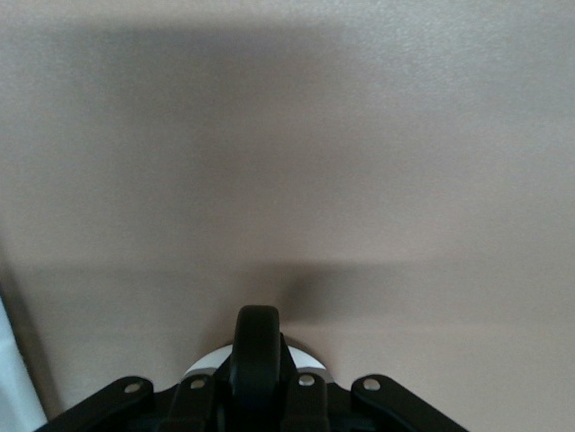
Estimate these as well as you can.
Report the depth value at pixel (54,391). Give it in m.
Around 0.206 metres.
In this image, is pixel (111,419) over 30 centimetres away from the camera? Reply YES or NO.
NO.
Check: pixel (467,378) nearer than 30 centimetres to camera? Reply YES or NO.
YES.
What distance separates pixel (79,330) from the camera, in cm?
Around 19.0 centimetres.
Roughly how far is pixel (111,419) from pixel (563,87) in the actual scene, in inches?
Around 7.5 inches.
